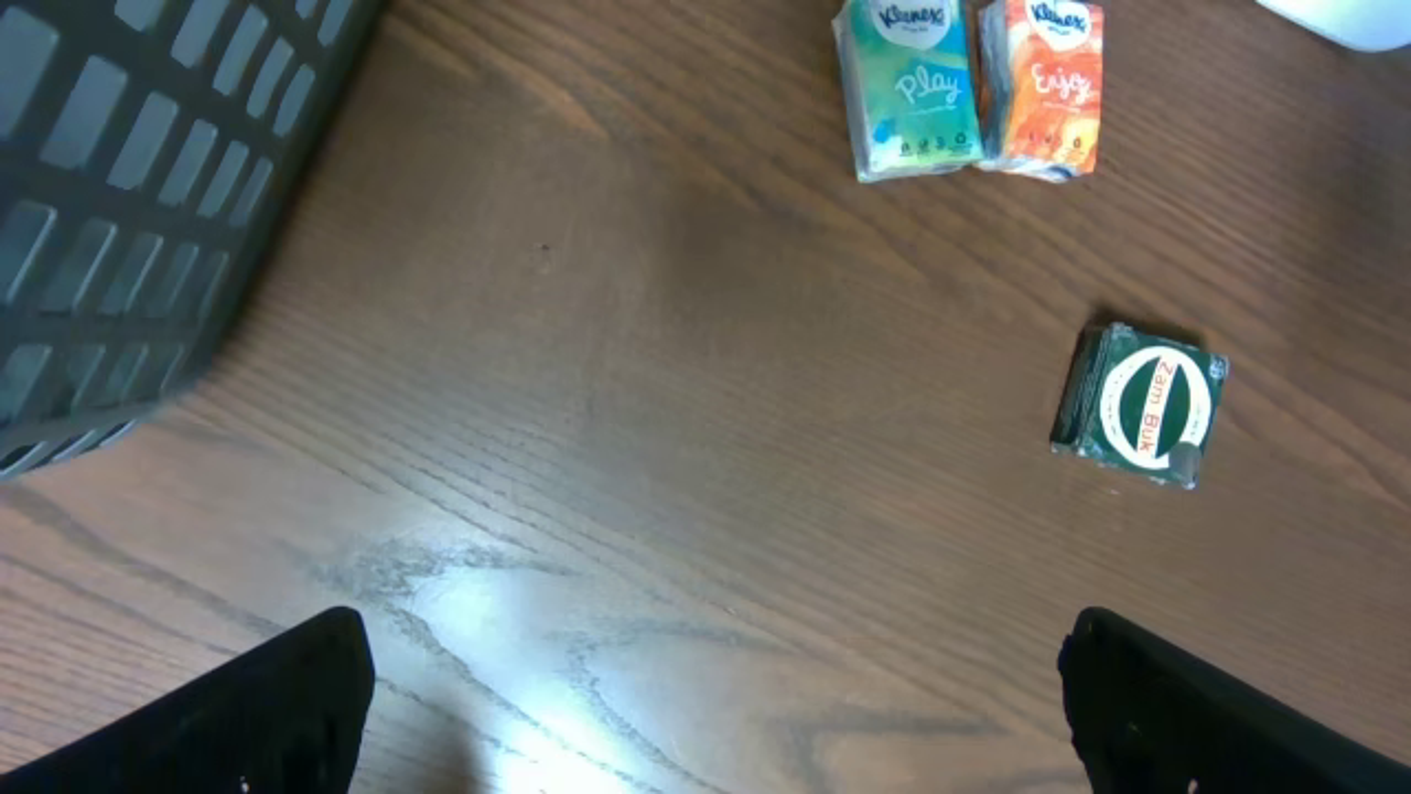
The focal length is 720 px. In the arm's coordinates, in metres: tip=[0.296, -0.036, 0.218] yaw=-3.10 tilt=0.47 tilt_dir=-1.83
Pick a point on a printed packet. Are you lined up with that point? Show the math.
Printed packet: pixel (1041, 34)
Spot straight below the gripper: (633, 467)
Gap right in the picture ~ 0.169 m
Gap up in the picture ~ 0.188 m
Picture right, in the arm's axes = (cos(yaw), sin(yaw)) = (cos(-3.10), sin(-3.10)) = (-0.999, -0.042)
Picture up, in the arm's axes = (-sin(yaw), cos(yaw)) = (0.042, -0.999)
Move = gap right * picture right + gap up * picture up = 0.169 * (-0.999, -0.042) + 0.188 * (0.042, -0.999) = (-0.161, -0.195) m
New position = tip + move = (0.296, -0.036) + (-0.161, -0.195) = (0.135, -0.231) m
Distance to move = sqrt((-0.161)**2 + (-0.195)**2) = 0.253 m
Lined up (within 0.02 m)? 0.253 >= 0.02, so no
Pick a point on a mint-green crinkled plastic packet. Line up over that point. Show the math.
Mint-green crinkled plastic packet: pixel (909, 89)
Spot straight below the gripper: (633, 467)
Gap right in the picture ~ 0.112 m
Gap up in the picture ~ 0.162 m
Picture right, in the arm's axes = (cos(yaw), sin(yaw)) = (cos(-3.10), sin(-3.10)) = (-0.999, -0.042)
Picture up, in the arm's axes = (-sin(yaw), cos(yaw)) = (0.042, -0.999)
Move = gap right * picture right + gap up * picture up = 0.112 * (-0.999, -0.042) + 0.162 * (0.042, -0.999) = (-0.105, -0.167) m
New position = tip + move = (0.296, -0.036) + (-0.105, -0.167) = (0.191, -0.203) m
Distance to move = sqrt((-0.105)**2 + (-0.167)**2) = 0.197 m
Lined up to begin with (within 0.02 m)? 0.197 >= 0.02, so no
